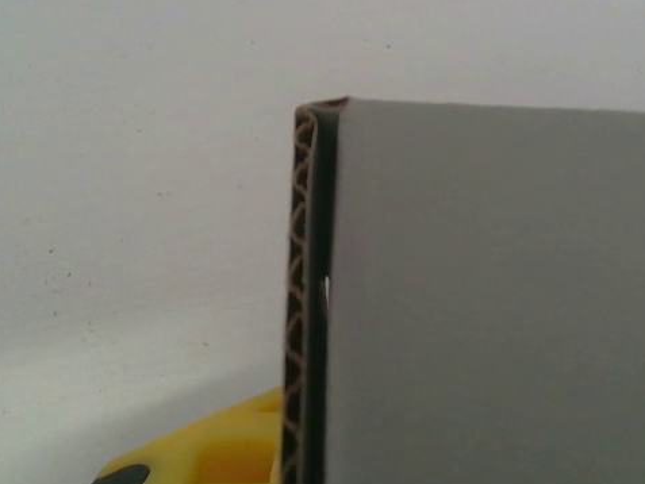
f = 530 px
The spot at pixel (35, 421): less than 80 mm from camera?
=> No.
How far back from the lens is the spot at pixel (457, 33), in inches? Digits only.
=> 10.1
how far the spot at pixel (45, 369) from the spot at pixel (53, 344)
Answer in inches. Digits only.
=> 0.3
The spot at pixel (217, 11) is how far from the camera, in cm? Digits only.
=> 20.9
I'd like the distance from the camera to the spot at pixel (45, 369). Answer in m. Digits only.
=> 0.162
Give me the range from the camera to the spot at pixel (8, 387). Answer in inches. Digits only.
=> 6.2
